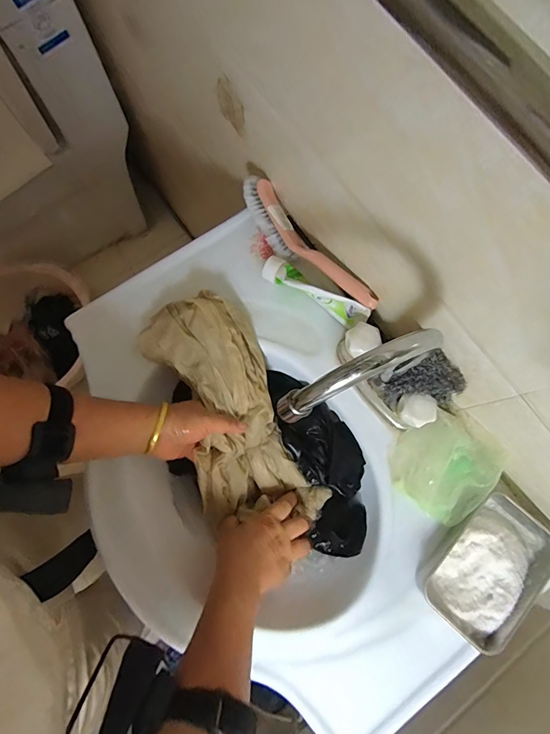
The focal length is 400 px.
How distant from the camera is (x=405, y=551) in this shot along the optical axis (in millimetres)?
477

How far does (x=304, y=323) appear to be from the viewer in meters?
0.540

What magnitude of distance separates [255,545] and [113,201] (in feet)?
3.693

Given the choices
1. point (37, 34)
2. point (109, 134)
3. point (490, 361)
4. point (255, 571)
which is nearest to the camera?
point (490, 361)

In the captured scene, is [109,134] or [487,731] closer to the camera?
[487,731]

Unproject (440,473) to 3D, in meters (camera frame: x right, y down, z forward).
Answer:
(0.196, 0.126, 0.475)

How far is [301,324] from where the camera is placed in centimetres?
54.1

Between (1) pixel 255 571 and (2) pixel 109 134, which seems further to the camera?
(2) pixel 109 134

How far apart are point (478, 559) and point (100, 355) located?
20.60 inches

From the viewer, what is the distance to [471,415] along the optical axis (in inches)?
18.72

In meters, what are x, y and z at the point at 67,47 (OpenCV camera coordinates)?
(-0.392, -0.603, 0.759)

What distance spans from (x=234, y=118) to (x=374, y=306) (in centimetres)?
31.0

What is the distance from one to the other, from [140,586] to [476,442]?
17.05 inches

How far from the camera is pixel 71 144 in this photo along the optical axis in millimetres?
970

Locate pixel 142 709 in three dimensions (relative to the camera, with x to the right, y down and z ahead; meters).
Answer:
(-0.100, 0.258, 0.303)

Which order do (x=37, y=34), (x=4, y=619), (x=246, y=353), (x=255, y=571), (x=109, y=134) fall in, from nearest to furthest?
1. (x=4, y=619)
2. (x=255, y=571)
3. (x=246, y=353)
4. (x=37, y=34)
5. (x=109, y=134)

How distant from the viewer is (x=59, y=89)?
84.0 centimetres

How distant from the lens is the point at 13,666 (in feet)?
0.764

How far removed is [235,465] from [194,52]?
3.205ft

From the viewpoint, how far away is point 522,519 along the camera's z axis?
463 millimetres

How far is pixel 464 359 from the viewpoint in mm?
406

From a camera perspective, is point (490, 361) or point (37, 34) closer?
point (490, 361)

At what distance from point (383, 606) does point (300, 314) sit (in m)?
0.367
